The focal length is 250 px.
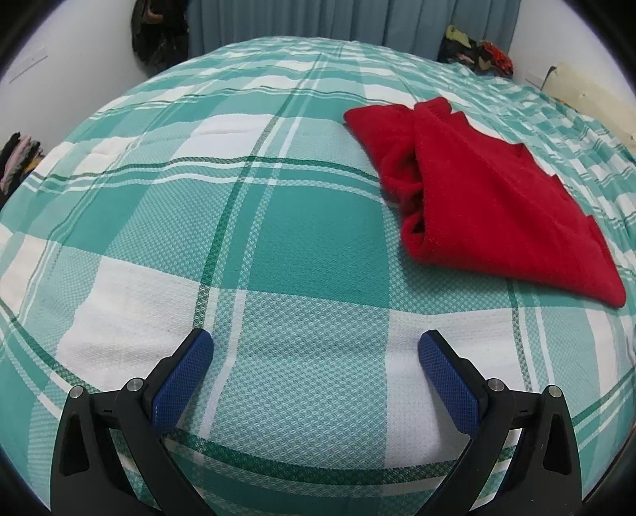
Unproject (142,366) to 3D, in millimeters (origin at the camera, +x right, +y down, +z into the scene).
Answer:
(-66, 40, 70)

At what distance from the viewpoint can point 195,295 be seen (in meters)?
0.09

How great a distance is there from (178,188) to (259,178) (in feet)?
0.18

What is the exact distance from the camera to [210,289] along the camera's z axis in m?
0.09

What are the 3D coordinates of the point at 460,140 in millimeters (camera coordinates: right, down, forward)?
(107, -91, 142)

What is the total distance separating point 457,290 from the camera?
3.99 inches

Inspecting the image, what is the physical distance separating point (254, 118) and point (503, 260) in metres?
0.22

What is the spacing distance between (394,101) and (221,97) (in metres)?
0.22

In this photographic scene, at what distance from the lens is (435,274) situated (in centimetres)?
10.6

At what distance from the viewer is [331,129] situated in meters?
0.18

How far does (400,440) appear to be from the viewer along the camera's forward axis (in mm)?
62

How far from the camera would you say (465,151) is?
0.448ft

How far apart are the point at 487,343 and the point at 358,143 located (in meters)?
0.16

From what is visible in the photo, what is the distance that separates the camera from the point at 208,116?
20.3cm

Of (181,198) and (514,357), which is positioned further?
(181,198)

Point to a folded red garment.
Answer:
(489, 197)

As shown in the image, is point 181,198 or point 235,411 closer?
point 235,411

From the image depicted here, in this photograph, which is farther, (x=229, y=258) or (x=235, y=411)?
(x=229, y=258)
